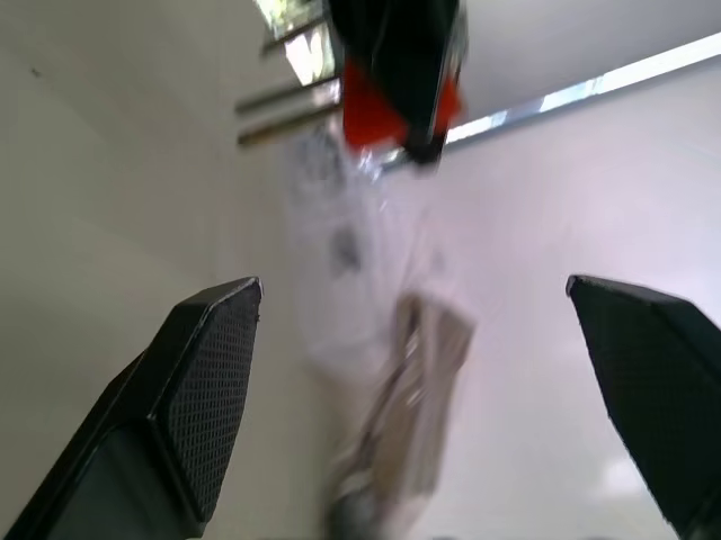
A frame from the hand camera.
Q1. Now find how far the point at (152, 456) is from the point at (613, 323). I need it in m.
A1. Close to 0.083 metres.

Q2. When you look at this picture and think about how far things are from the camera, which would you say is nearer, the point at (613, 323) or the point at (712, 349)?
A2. The point at (712, 349), it seems.

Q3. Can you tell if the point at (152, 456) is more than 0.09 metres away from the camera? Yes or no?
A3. No

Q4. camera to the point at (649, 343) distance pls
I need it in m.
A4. I'd say 0.074 metres.

